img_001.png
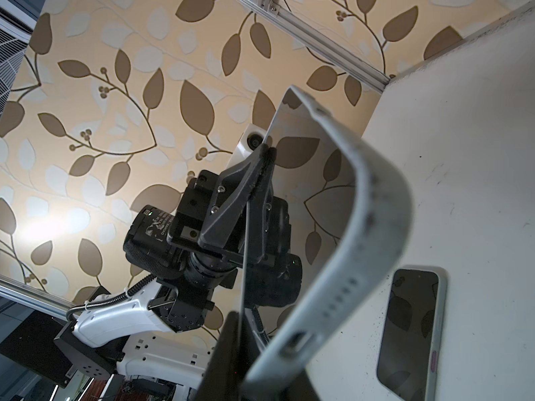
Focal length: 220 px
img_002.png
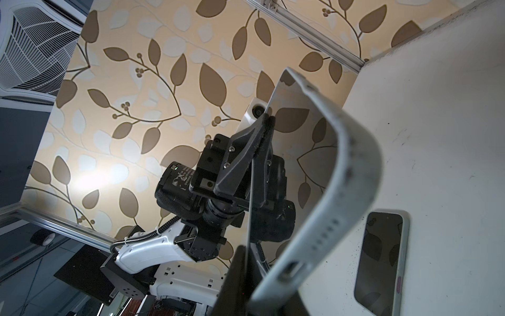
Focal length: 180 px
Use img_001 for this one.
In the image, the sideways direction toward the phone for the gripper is right.
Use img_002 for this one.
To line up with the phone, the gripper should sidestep right.
